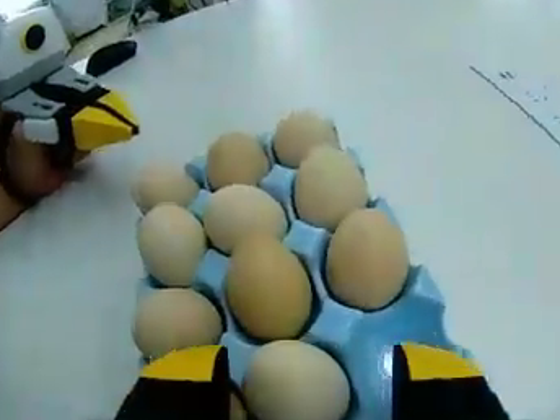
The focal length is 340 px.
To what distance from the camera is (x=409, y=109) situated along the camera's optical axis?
271mm

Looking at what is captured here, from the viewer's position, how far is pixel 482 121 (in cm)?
24.5

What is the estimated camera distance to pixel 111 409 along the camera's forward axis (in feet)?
0.53

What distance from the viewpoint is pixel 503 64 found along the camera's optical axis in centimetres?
29.2

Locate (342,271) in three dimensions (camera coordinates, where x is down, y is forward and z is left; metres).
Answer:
(0.028, 0.151, -0.028)

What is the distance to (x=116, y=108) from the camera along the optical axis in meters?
0.23

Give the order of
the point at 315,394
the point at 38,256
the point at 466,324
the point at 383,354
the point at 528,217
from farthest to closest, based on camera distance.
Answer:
the point at 38,256
the point at 528,217
the point at 466,324
the point at 383,354
the point at 315,394

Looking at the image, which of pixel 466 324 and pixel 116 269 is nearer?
pixel 466 324

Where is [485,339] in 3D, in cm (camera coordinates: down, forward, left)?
(7.0, 14.7, -10.6)

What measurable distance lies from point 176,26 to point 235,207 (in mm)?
541

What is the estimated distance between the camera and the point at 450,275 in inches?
6.92

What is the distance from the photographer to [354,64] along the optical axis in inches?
13.13

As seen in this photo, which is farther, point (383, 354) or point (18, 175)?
point (18, 175)

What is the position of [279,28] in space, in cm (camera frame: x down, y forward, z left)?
(-25.5, 43.6, 0.5)

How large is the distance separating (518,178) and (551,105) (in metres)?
0.12

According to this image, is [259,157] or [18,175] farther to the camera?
[18,175]

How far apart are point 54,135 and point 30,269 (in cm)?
12.6

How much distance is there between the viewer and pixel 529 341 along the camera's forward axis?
13.8cm

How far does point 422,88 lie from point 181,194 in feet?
0.77

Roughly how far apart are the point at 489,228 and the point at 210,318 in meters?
0.17

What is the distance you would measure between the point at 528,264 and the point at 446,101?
16.8 cm

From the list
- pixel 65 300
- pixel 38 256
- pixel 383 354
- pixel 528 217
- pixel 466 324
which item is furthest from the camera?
pixel 38 256

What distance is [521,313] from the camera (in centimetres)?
14.9
